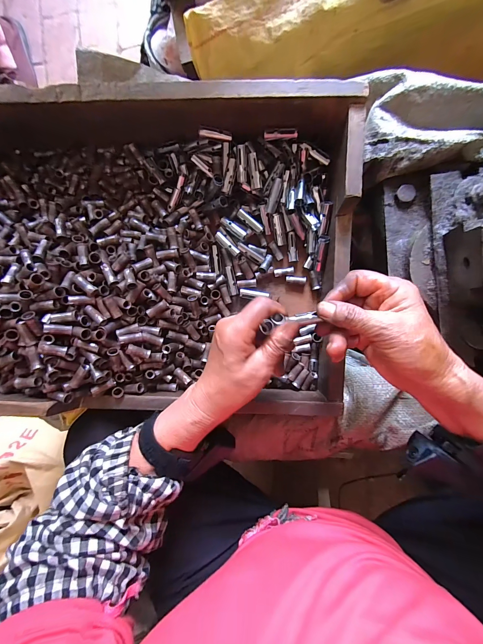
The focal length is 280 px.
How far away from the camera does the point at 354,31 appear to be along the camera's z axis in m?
0.39

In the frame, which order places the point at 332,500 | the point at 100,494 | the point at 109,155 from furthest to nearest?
1. the point at 332,500
2. the point at 109,155
3. the point at 100,494

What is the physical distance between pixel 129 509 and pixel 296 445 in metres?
0.22

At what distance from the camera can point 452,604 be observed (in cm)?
23.5

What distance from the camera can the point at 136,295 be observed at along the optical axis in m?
0.31

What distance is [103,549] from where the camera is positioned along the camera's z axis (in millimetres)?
256

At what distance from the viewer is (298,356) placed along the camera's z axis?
34.5 cm

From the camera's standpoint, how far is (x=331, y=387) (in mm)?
317

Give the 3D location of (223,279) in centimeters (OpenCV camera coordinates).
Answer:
(-2.3, -5.5, 35.1)

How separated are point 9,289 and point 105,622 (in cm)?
31.7

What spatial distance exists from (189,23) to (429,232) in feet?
1.32

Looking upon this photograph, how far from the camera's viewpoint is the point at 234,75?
0.40 meters

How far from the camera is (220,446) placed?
31.5 cm

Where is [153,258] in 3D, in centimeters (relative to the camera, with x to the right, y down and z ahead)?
(-10.3, -7.4, 32.1)

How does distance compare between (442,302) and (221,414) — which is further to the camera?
(442,302)

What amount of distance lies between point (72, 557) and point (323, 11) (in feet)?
2.23

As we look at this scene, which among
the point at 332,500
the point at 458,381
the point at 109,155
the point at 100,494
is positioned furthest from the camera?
the point at 332,500

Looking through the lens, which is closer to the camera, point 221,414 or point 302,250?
point 221,414

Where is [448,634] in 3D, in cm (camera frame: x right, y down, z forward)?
(15.3, 23.2, 20.5)

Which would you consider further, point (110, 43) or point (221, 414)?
point (110, 43)

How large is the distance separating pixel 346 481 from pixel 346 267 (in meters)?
0.68

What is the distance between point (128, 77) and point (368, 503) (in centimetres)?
104.2

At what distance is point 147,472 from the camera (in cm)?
26.7
